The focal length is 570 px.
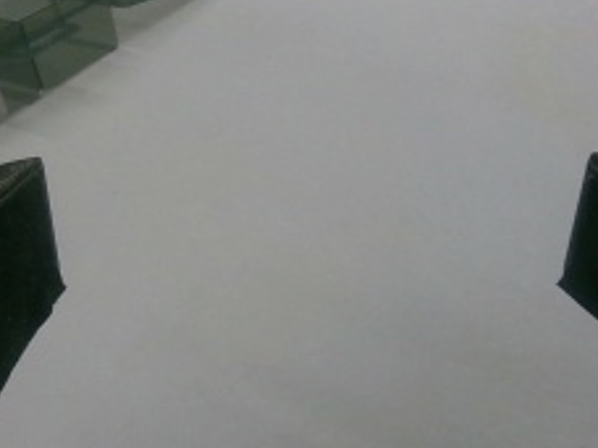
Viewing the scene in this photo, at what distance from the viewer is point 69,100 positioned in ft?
0.957

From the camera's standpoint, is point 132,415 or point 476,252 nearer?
point 132,415

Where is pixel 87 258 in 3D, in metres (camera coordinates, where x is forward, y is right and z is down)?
(0.204, -0.077, 0.012)

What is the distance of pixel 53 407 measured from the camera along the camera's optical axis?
16.1 cm

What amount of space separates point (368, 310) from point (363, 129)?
0.335ft

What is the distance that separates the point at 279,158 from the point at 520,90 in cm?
12.2

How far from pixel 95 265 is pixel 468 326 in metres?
0.127

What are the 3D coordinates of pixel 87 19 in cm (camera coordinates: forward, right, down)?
(30.2, -11.6, -11.3)

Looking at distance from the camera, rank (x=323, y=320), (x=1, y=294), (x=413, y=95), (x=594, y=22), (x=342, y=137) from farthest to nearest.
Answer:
(x=594, y=22)
(x=413, y=95)
(x=342, y=137)
(x=323, y=320)
(x=1, y=294)

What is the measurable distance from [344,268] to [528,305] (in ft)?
0.189

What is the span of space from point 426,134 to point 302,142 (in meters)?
0.054

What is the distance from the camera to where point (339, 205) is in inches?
8.60

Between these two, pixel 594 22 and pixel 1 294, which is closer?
pixel 1 294

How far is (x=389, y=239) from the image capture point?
20.4 centimetres

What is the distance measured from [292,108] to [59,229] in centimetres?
12.1

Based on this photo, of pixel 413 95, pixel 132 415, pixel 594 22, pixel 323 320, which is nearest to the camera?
pixel 132 415

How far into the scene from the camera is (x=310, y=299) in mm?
185

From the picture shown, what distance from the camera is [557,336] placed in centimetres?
17.0

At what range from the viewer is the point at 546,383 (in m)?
0.159

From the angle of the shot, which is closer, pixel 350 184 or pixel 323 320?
pixel 323 320

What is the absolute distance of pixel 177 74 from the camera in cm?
30.7

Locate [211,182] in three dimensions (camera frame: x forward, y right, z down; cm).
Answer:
(23.4, -3.6, -1.7)

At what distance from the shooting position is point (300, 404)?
15.8cm
